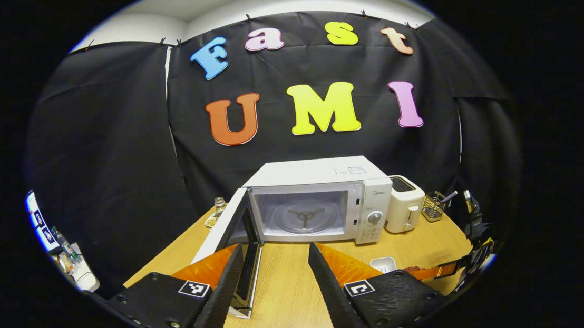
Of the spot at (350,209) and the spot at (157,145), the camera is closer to the spot at (350,209).
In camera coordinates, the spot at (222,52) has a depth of 27.2 in.
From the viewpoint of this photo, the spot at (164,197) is 28.2 in away.
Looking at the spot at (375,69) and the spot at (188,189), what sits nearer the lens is the spot at (375,69).
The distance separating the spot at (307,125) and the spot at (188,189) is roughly 30.7 in.
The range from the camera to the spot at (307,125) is 30.7 in.
